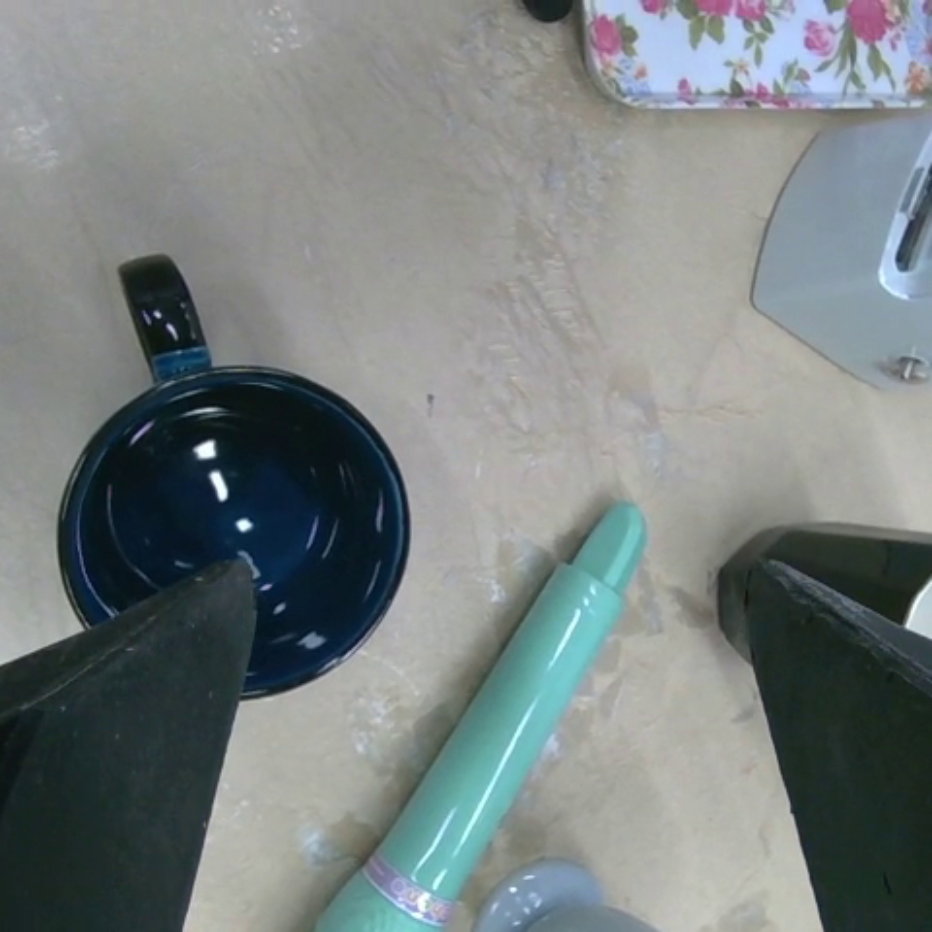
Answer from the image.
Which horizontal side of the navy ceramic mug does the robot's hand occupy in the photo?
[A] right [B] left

[A]

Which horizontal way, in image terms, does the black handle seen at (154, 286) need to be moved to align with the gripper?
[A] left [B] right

[B]

